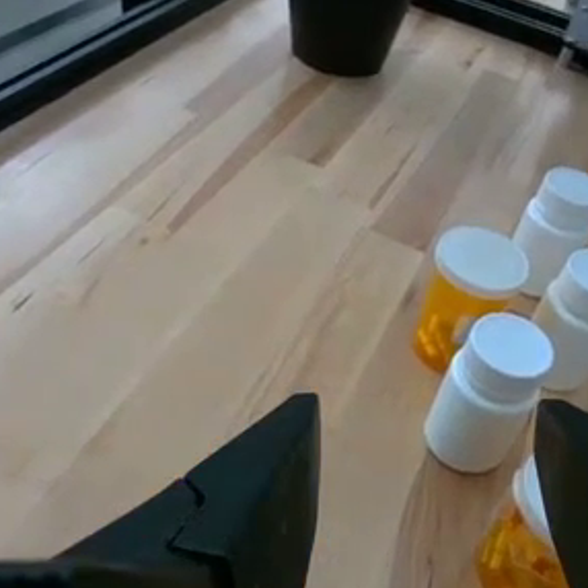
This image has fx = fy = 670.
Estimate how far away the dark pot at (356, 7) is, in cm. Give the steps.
Real size ≈ 9.4 cm
Edge pixels: (290, 10), (408, 10)
Apparent size = 408 − 290 = 118 px
Depth = focal length × real size ÷ apparent size = 670 × 9.4 ÷ 118 = 53.4 cm
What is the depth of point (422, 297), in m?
0.39
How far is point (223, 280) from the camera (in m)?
0.36
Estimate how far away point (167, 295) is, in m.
0.35
